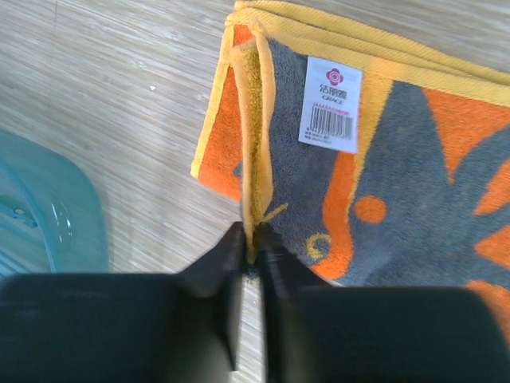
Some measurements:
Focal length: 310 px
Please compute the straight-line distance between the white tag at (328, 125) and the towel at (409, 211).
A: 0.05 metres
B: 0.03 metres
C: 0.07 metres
C: 0.07 metres
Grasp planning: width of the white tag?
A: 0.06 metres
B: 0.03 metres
B: 0.03 metres
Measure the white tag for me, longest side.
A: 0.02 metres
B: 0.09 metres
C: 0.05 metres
C: 0.05 metres
